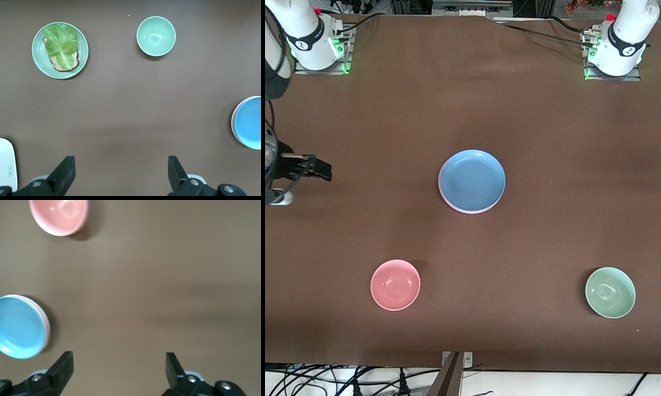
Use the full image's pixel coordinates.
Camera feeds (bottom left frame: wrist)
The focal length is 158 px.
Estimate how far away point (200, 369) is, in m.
0.46
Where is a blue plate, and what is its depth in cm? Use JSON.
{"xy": [19, 326], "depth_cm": 49.5}
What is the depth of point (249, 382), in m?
0.45
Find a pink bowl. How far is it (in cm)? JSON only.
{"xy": [59, 215], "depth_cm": 40.1}
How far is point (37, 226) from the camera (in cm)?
42.5
